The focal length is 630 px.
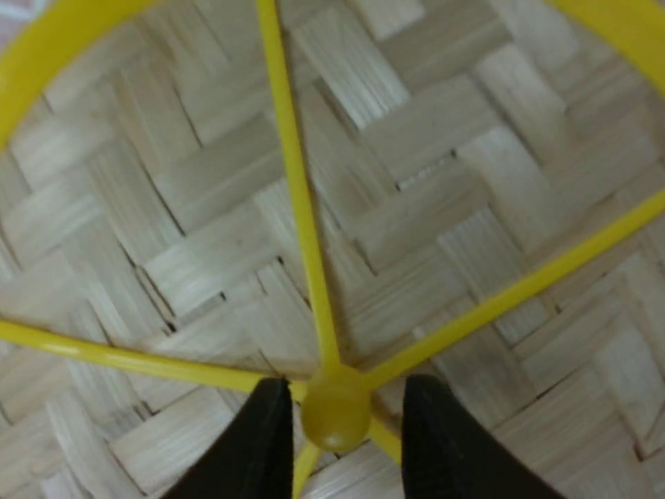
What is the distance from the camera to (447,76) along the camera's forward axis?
14.5 centimetres

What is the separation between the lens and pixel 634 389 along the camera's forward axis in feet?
0.482

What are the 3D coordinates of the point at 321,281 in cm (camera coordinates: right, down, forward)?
(-0.2, 0.7, 14.2)

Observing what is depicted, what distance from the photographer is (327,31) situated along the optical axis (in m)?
0.146

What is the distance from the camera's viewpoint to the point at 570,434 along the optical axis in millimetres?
147

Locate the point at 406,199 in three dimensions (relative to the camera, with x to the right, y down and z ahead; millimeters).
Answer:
(17, -11, 142)

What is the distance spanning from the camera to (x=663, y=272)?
0.145 meters

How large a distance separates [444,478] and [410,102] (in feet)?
0.287

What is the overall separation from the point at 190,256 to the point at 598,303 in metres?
0.094

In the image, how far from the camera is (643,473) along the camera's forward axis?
5.89 inches

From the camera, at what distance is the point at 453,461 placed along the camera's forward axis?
84mm

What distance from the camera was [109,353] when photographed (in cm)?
14.6

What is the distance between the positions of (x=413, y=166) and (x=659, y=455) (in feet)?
0.294

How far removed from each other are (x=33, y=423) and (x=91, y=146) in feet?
0.225

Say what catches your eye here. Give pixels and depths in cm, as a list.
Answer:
- yellow hub [338,418]: 12.7 cm
